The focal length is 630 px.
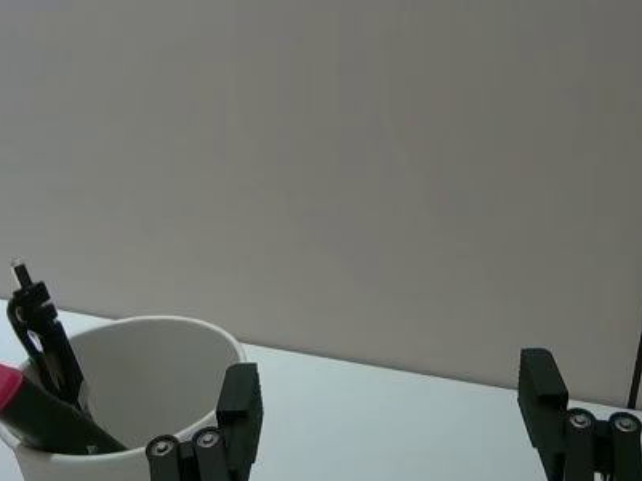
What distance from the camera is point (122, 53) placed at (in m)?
0.411

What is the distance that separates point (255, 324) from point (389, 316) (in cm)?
10.1

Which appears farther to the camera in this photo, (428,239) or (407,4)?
(428,239)

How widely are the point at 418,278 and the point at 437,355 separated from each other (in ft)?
0.188

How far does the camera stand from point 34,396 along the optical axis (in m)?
0.212

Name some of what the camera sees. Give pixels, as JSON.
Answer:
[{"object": "cup", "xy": [130, 449]}]

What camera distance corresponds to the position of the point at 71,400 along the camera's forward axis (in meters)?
0.274

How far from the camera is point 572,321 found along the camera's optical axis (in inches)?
14.99

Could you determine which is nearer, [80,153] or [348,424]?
[348,424]

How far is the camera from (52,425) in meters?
0.219

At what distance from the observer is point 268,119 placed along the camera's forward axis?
0.395 metres

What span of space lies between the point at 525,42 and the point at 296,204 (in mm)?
174

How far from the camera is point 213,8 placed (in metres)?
0.378

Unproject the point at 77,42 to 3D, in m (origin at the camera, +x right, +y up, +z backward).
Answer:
(-0.160, 0.131, -0.419)

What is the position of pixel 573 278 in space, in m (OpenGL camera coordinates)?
(0.152, -0.023, -0.369)

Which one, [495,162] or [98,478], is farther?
[495,162]

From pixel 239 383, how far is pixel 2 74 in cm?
38.5

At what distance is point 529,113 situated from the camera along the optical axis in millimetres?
339
